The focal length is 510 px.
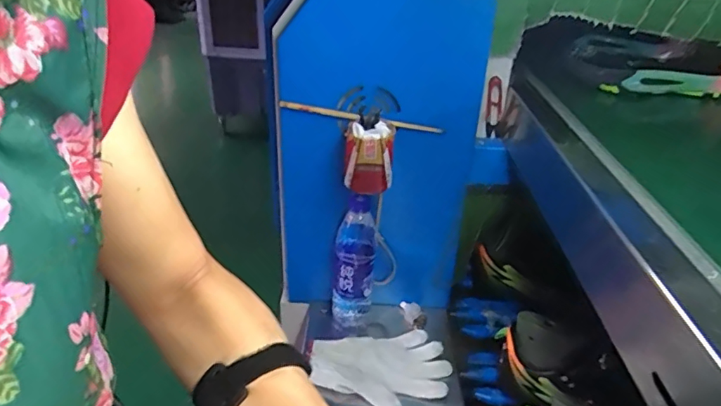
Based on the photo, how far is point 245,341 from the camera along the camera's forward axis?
352 mm

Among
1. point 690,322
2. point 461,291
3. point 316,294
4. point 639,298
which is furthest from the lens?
point 461,291

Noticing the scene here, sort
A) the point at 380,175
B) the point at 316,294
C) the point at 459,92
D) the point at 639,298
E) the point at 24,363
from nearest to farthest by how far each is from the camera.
the point at 24,363, the point at 639,298, the point at 380,175, the point at 459,92, the point at 316,294

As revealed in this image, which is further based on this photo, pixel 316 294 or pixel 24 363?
pixel 316 294

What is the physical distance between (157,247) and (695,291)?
0.361m

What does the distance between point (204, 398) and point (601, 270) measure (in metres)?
0.325

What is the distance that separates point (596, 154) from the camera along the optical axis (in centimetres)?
54.1

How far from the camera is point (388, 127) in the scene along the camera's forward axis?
0.705m

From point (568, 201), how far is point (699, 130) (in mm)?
368

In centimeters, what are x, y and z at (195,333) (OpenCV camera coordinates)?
(-11.7, 9.2, 36.4)

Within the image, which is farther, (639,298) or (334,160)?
(334,160)

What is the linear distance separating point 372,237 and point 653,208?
437 mm

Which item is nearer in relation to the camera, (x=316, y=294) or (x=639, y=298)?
(x=639, y=298)

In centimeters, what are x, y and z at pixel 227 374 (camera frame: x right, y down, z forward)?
(-8.8, 11.3, 33.9)

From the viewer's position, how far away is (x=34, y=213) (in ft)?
0.677

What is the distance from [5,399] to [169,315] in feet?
0.616

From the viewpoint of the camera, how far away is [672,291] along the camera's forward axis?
341 mm

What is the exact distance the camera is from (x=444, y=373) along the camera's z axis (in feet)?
2.467

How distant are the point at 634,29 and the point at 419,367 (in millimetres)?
562

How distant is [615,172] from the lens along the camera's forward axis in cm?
49.9

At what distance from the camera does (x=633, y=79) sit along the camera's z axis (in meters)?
0.704

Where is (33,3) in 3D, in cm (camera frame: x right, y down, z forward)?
(-12.7, -7.7, 20.0)

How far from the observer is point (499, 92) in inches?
29.09
